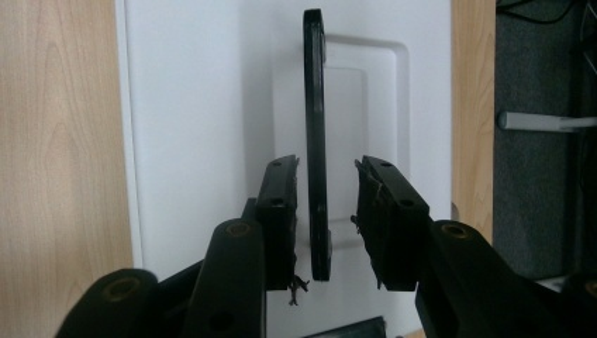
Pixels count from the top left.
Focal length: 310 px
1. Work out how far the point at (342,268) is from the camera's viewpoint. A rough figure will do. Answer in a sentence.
Along the camera's viewing axis, the point at (342,268) is 0.16 meters out.
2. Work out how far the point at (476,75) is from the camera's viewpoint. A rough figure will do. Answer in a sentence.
Along the camera's viewing axis, the point at (476,75) is 0.38 meters out.
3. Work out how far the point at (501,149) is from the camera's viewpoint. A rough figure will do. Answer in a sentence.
Along the camera's viewing axis, the point at (501,149) is 1.26 meters out.
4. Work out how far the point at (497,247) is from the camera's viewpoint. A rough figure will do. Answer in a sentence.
Along the camera's viewing axis, the point at (497,247) is 1.29 meters out.
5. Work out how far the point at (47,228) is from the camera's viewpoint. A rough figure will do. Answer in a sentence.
Along the camera's viewing axis, the point at (47,228) is 0.23 meters out.
